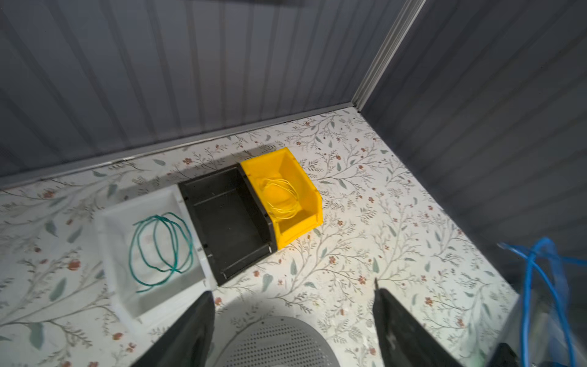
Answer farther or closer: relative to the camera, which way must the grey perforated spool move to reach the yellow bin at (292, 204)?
farther
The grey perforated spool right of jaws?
nope
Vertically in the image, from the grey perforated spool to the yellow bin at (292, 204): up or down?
up
